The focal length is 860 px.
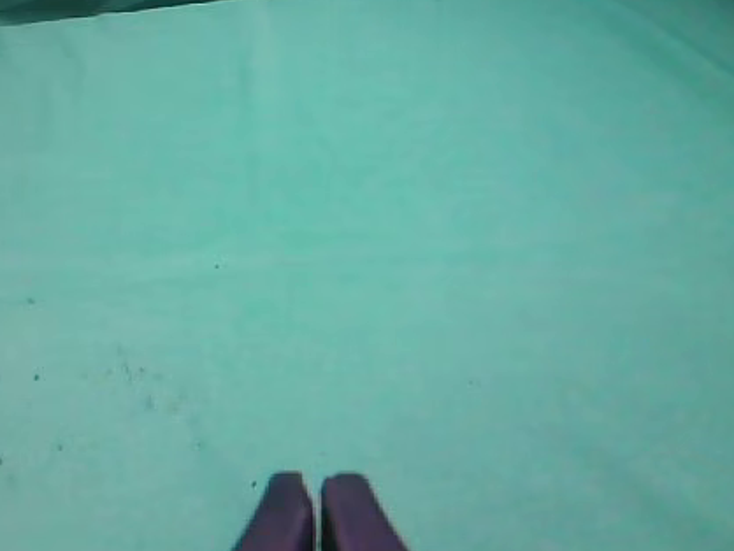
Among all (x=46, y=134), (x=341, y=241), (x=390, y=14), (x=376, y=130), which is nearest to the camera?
(x=341, y=241)

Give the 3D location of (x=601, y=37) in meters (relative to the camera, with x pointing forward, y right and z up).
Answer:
(0.536, 0.142, 0.144)

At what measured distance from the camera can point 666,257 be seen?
364mm

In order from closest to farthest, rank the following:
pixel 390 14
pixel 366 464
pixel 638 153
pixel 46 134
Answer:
pixel 366 464
pixel 638 153
pixel 46 134
pixel 390 14

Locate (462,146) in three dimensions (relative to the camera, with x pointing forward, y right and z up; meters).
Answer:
(0.450, 0.049, 0.067)

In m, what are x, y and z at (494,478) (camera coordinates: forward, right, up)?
(0.282, 0.041, -0.066)

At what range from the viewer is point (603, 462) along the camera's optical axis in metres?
0.28

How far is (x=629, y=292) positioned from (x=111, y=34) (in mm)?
442

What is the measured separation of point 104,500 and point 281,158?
0.736ft

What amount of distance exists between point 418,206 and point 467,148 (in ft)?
0.19

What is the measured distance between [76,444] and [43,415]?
2.4 centimetres

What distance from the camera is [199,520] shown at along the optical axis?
0.28 metres

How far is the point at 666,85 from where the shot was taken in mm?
480

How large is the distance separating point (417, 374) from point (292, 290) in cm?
7.5

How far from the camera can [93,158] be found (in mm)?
479

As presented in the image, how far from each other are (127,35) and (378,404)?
1.373ft

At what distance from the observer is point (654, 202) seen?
0.40 metres

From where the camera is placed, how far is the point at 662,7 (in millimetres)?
560

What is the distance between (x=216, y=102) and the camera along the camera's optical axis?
1.702ft

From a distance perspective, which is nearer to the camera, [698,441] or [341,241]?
[698,441]

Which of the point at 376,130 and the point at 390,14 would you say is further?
the point at 390,14

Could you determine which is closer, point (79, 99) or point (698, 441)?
point (698, 441)

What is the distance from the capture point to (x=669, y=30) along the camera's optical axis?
53.3 cm
